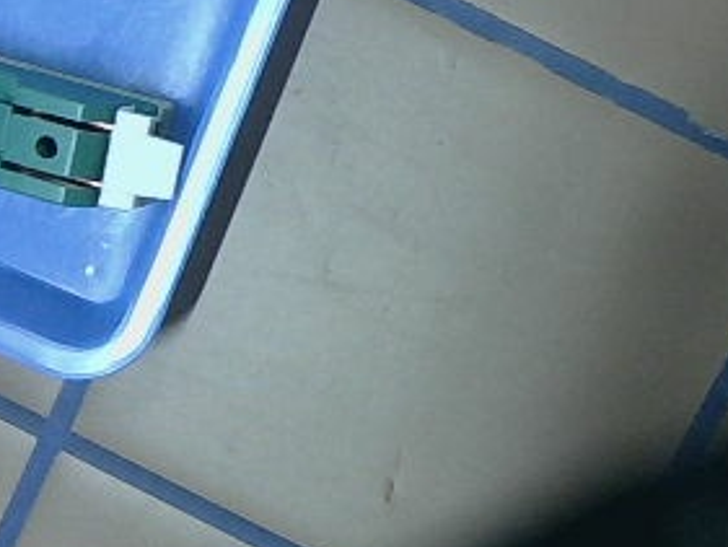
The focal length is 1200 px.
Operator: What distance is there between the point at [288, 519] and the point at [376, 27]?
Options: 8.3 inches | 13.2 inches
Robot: 8.3 inches
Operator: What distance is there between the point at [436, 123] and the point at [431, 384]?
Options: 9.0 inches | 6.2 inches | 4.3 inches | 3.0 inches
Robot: 4.3 inches
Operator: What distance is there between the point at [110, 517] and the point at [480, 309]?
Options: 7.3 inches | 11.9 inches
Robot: 7.3 inches
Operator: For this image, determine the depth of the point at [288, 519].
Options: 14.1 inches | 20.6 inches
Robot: 20.6 inches
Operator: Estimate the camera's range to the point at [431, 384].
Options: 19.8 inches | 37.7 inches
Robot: 19.8 inches
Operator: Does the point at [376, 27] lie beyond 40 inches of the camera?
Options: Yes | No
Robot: No
